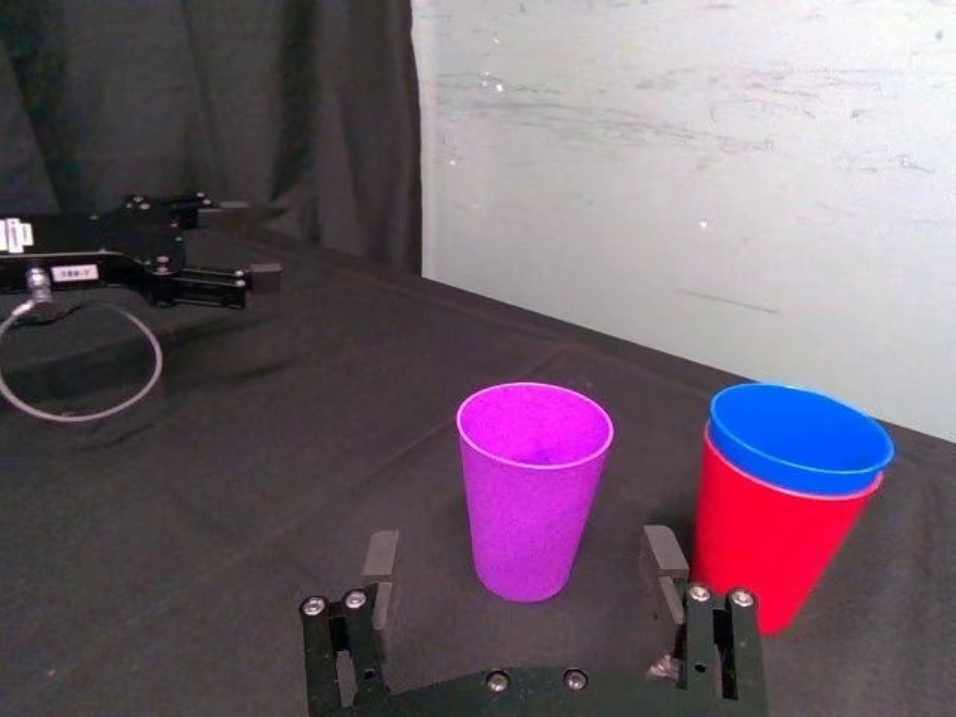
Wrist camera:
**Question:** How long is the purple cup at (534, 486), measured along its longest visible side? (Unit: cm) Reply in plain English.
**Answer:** The maximum extent of the purple cup at (534, 486) is roughly 9.5 centimeters.

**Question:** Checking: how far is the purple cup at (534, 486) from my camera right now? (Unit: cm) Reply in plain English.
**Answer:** The depth of the purple cup at (534, 486) is 21.8 centimeters.

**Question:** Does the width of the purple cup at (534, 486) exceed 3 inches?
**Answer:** No.

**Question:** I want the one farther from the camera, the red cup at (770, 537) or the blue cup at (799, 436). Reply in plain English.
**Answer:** Of the red cup at (770, 537) and the blue cup at (799, 436), the camera is farther from the blue cup.

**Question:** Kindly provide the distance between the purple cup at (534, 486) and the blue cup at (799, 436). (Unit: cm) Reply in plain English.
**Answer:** Measured point to point, the purple cup at (534, 486) and the blue cup at (799, 436) are 12.6 centimeters apart.

